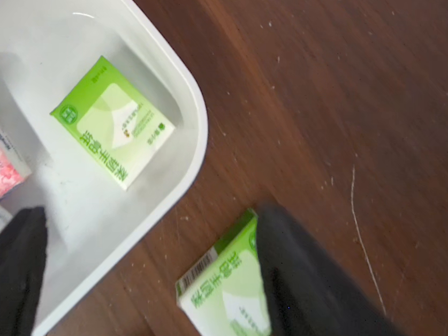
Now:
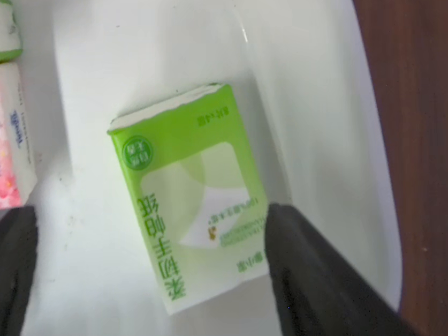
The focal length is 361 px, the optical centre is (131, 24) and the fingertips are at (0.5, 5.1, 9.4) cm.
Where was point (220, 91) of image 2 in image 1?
[98, 61]
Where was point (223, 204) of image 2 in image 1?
[125, 115]
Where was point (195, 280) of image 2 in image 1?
[129, 163]
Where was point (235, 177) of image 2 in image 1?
[125, 98]
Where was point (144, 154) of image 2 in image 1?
[72, 113]
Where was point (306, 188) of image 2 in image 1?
[171, 85]
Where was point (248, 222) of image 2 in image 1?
[142, 117]
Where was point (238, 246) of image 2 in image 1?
[144, 132]
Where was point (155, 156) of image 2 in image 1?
[78, 111]
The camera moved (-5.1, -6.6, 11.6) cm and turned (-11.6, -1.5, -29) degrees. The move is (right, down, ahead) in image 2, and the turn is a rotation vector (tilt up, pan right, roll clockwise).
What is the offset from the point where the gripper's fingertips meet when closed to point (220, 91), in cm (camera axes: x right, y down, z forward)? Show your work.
In image 1: (98, 61)
Lens distortion: small
Without the rotation = (98, 61) rotated by (11.6, 1.5, 29) degrees = (111, -28)
Parallax in y = -28 - 91 = -119 px
Pixels from centre = -28 - 24 = -52 px
Depth = (focal length * move down - pixels from centre * move ahead) / parallax = (361 * (-6.6) - (-52) * 11.6) / (-119) = (-2382.6 - (-603.2)) / (-119) = -1779.4 / (-119) = 15.0 cm
Right of the camera: about 3.7 cm
Down from the camera: about 2.6 cm
From the fingertips = (right, down, depth) - fingertips = (3.7, 2.6, 15.0) - (0.5, 5.1, 9.4) = (3.2, -2.5, 5.6) cm
Between the fingers? no
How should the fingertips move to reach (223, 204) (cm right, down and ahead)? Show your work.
In image 1: (125, 115)
Lens distortion: small
Without the rotation = (125, 115) rotated by (11.6, 1.5, 29) degrees = (110, 32)
Parallax in y = 32 - 204 = -172 px
Pixels from centre = 32 - 24 = 8 px
Depth = (focal length * move down - pixels from centre * move ahead) / parallax = (361 * (-6.6) - 8 * 11.6) / (-172) = (-2382.6 - 92.8) / (-172) = -2475.4 / (-172) = 14.4 cm
Right of the camera: about 3.7 cm
Down from the camera: about 6.7 cm
From the fingertips = (right, down, depth) - fingertips = (3.7, 6.7, 14.4) - (0.5, 5.1, 9.4) = (3.2, 1.6, 5.0) cm
Between the fingers? no
